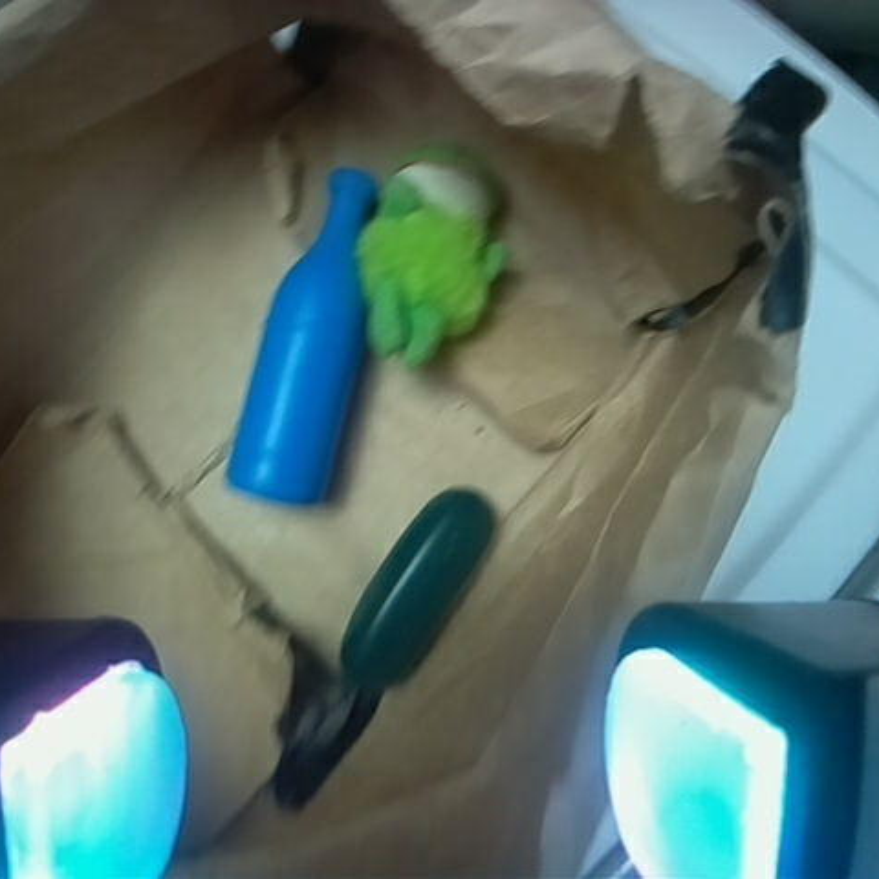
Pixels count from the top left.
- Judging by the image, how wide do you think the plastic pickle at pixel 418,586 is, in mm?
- 28 millimeters
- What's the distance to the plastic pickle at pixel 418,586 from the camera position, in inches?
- 7.5 inches
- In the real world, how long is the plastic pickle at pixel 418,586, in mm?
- 76 millimeters
